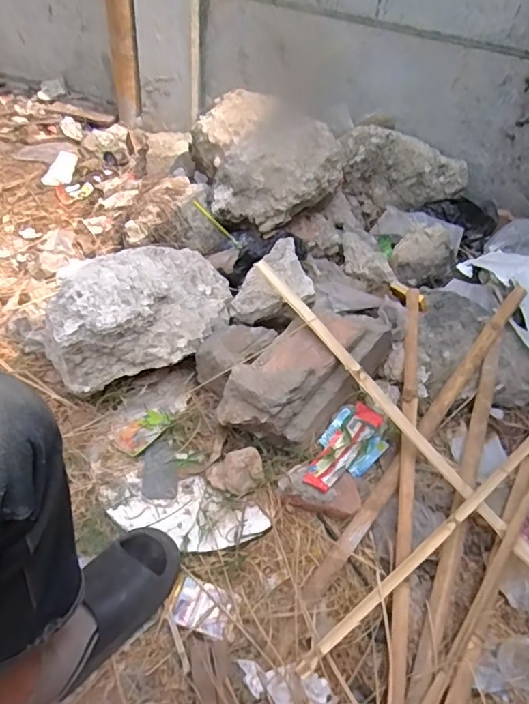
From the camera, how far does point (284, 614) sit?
0.755 metres

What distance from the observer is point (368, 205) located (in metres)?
1.389

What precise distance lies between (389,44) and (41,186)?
95.8 cm

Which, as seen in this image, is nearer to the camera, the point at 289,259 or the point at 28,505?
the point at 28,505

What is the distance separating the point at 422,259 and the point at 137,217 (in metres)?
0.654

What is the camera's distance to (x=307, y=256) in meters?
1.236

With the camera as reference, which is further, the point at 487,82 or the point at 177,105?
the point at 177,105

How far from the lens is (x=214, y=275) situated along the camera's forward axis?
107.4 centimetres

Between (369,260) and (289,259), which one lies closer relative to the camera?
(289,259)

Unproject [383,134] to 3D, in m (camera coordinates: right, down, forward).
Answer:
(0.310, -0.565, 1.346)

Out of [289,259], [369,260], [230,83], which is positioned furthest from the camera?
[230,83]

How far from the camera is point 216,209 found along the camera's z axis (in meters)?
1.189

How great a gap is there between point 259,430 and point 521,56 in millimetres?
1039

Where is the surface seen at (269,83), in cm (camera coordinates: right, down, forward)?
(1.3, -73.2, 142.4)

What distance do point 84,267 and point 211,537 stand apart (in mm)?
524

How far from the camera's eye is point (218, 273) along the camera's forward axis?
1.082 meters

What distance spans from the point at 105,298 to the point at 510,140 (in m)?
1.073

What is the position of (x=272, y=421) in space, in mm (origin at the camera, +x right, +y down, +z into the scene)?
(14, 116, 854)

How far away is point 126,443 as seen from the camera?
3.044 ft

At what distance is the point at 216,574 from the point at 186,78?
132.0 cm

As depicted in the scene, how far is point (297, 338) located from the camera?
36.04 inches

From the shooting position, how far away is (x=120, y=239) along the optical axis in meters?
1.230

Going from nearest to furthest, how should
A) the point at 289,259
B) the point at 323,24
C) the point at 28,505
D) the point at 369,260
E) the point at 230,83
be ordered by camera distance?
1. the point at 28,505
2. the point at 289,259
3. the point at 369,260
4. the point at 323,24
5. the point at 230,83
